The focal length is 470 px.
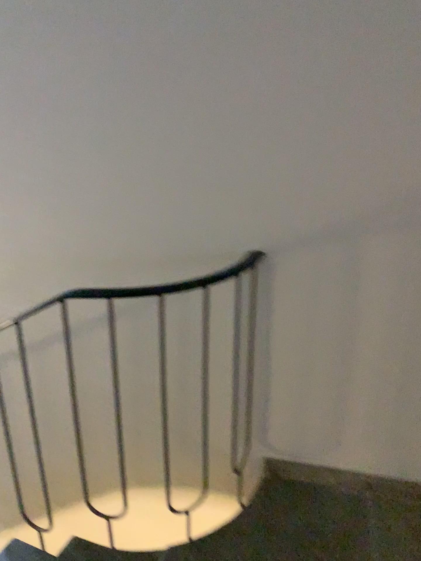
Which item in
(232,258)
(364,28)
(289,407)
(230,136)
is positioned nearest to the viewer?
(364,28)

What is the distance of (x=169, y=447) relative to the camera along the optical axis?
193cm

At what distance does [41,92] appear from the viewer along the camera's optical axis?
1536mm

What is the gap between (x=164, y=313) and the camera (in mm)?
1714

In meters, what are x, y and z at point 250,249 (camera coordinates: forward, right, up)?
(1.56, 0.14, 0.08)

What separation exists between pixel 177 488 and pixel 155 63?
1.67 metres

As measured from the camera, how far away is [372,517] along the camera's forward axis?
1639 millimetres

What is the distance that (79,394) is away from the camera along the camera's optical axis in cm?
193

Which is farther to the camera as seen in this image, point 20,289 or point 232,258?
point 20,289

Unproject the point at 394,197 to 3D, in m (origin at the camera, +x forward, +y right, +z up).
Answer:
(1.39, 0.55, 0.23)

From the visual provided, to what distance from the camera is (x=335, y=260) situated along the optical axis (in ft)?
4.91

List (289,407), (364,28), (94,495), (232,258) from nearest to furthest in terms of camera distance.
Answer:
(364,28) < (232,258) < (289,407) < (94,495)

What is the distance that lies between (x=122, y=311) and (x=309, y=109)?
97cm

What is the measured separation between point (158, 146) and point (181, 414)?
104 cm

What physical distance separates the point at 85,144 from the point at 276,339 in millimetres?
936

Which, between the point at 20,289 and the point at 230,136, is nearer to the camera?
the point at 230,136

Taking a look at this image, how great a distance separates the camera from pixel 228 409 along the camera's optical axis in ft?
5.91

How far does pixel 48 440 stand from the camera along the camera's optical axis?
81.4 inches

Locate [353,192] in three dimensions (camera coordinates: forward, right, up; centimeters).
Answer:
(141, 44, 25)

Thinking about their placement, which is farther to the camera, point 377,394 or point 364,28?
point 377,394

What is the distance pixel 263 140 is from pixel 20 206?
3.02 ft

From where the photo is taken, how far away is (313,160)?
141 centimetres

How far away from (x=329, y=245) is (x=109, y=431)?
126 cm
